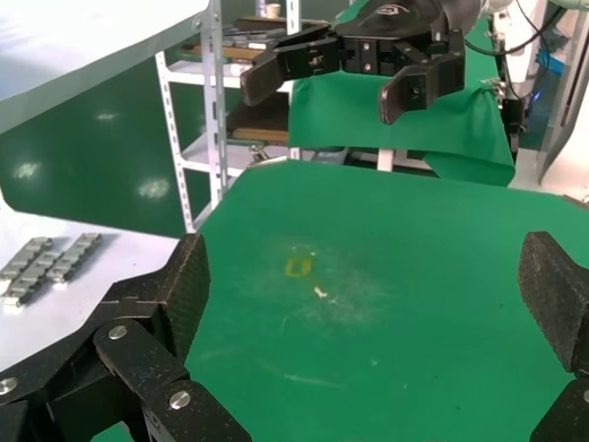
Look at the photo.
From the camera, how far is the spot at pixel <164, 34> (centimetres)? About 53.1cm.
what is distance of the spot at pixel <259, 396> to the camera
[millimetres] About 485mm.
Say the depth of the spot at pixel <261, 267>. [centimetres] About 64.9cm.
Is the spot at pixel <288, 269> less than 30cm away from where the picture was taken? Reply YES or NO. NO.
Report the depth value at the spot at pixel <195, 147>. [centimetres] About 202.2cm.
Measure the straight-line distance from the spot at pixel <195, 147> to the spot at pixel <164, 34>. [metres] About 1.517m.
